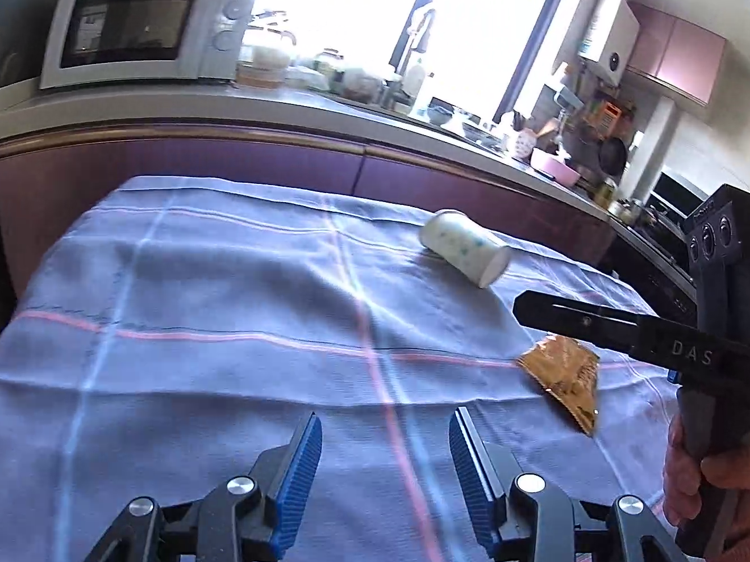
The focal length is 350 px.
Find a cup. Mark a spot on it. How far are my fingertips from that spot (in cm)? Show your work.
Where the fingertips would meet: at (384, 421), depth: about 13.1 cm
Cup: at (467, 245), depth: about 32.8 cm
Forward = object depth - fingertip depth = 32.8 - 13.1 = 19.7 cm
Right of the fingertips: about 8.0 cm
Down from the fingertips: about -11.7 cm
Distance = sqrt(forward^2 + right^2 + down^2) = sqrt(19.7^2 + 8.0^2 + (-11.7)^2) = 24.3 cm
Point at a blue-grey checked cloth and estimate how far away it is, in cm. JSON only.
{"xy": [170, 343], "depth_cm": 16.5}
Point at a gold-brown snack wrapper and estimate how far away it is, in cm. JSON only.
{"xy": [565, 368], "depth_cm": 26.6}
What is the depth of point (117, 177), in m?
0.40
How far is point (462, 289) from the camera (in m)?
0.33
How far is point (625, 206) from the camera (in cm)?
154.7
